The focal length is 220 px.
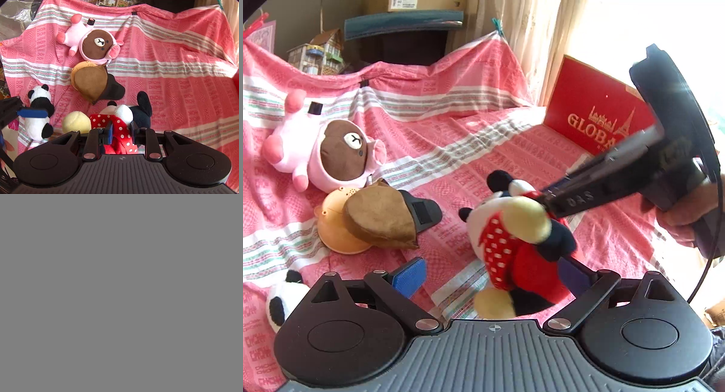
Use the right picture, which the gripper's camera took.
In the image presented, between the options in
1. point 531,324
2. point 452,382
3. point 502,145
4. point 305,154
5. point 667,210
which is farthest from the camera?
point 502,145

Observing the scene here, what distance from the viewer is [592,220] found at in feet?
1.358

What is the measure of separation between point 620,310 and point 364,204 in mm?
290

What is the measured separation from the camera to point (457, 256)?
30.6cm

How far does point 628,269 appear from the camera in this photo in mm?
338

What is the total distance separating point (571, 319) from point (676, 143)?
0.379 ft

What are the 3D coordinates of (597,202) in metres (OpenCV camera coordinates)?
(0.066, -0.001, 0.131)

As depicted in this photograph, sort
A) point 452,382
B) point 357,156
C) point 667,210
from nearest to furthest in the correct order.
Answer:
1. point 452,382
2. point 667,210
3. point 357,156

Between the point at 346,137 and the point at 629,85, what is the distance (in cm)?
61.9

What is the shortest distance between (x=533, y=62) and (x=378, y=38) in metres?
0.553

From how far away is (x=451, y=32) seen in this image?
63.2cm

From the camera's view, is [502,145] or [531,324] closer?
[531,324]

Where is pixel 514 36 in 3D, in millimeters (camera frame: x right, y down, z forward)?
(74, -554, 590)

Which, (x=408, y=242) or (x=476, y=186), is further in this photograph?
(x=476, y=186)

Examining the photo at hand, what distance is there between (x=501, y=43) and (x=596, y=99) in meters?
0.352

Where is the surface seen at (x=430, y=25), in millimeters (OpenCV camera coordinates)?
(-187, -537, 503)

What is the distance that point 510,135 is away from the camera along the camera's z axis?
588 millimetres

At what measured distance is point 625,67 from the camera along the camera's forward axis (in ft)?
2.751

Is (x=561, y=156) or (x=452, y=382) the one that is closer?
(x=452, y=382)

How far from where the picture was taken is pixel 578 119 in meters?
0.585

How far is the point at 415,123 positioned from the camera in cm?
56.9

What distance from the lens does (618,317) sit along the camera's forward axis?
0.058m

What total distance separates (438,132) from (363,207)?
0.347m
